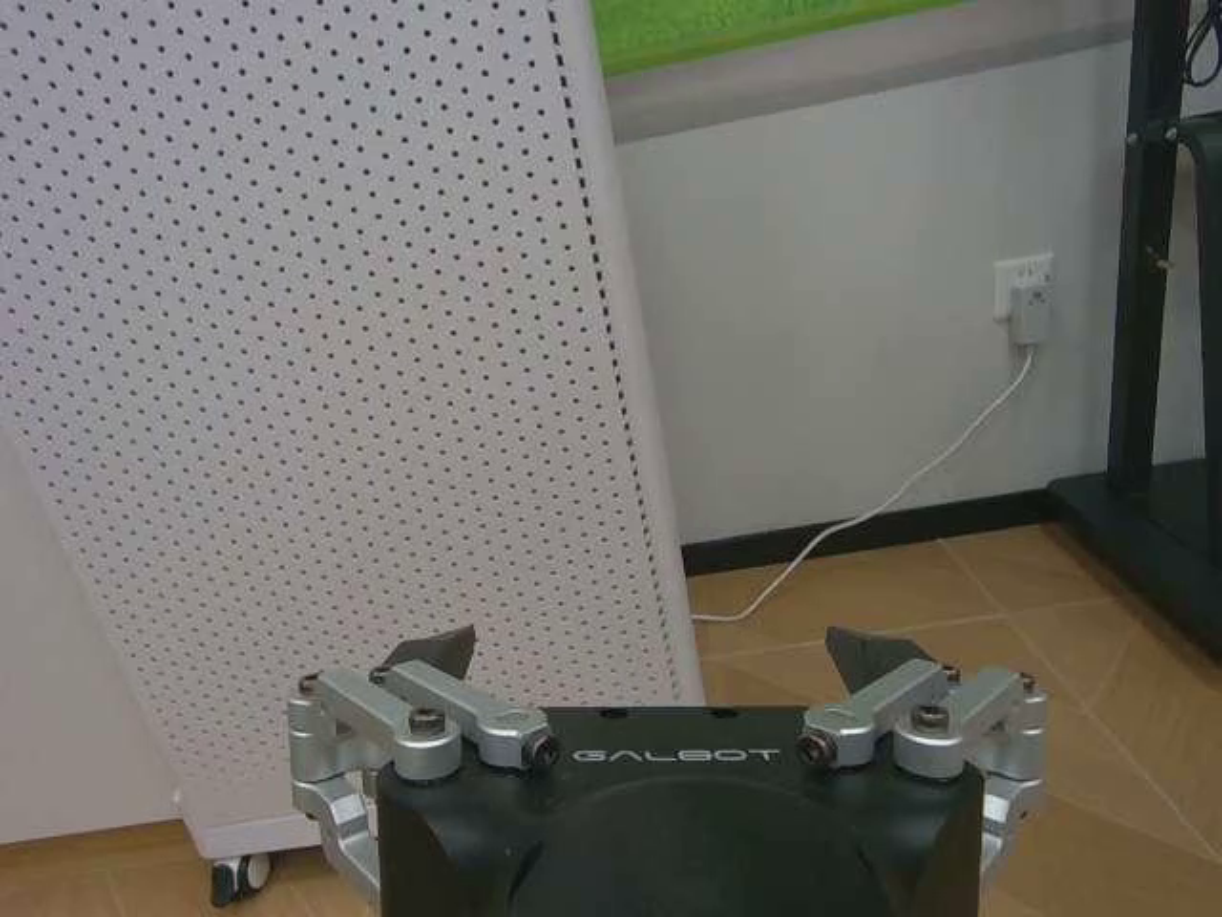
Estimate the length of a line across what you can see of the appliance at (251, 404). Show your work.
Real span: about 52.5 cm
Edges: (14, 444), (642, 340)
Span in pixels = sqrt((642 - 14)^2 + (444 - 340)^2) = 637 px
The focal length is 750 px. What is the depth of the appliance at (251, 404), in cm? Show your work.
Distance = focal length * real span / span in pixels = 750 * 52.5 / 637 = 61.8 cm
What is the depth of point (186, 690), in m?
0.705
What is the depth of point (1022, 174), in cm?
102.7
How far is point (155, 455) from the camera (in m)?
0.621
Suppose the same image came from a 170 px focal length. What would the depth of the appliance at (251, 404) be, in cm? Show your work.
Distance = focal length * real span / span in pixels = 170 * 52.5 / 637 = 14.0 cm
